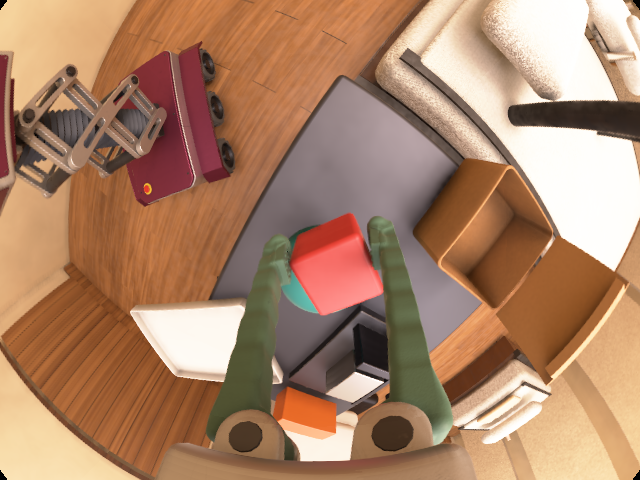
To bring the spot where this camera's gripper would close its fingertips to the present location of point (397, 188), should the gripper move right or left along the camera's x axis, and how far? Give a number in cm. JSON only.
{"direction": "right", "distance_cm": 8.8}

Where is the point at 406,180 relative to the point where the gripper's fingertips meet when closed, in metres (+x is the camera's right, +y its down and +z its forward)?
(0.099, -0.074, 0.097)

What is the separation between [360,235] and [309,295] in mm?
53

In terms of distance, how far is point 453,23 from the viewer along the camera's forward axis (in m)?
0.39

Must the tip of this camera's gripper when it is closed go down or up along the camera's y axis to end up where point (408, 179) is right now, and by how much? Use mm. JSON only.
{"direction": "up", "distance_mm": 75}

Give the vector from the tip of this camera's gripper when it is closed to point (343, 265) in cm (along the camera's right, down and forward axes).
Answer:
(0.8, 1.5, -2.6)

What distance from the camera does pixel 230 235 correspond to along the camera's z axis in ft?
3.81

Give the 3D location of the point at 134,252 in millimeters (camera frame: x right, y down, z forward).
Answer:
(-1229, 83, 1239)

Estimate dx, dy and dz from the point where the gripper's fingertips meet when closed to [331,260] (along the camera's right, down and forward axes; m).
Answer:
(0.000, 0.011, -0.027)

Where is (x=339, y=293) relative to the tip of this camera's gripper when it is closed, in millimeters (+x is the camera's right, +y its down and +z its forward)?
(6, 34, -18)

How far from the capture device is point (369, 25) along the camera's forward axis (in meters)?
0.74

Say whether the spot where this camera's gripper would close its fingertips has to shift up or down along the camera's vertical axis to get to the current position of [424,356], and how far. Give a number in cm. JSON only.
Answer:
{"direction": "down", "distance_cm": 3.2}

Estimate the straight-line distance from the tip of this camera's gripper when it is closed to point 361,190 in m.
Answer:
0.13

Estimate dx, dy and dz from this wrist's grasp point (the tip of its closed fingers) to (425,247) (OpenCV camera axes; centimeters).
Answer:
(11.0, 0.7, 7.2)

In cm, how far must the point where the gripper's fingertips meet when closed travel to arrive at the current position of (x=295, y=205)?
12.9

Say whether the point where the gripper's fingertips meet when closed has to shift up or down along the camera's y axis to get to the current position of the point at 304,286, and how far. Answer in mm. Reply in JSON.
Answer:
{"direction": "down", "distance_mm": 29}

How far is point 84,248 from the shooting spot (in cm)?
126.6

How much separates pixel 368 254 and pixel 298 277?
0.155 ft

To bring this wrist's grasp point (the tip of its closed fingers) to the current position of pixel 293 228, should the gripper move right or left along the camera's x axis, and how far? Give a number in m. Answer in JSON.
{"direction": "left", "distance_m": 0.041}

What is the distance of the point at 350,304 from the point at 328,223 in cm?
6.3
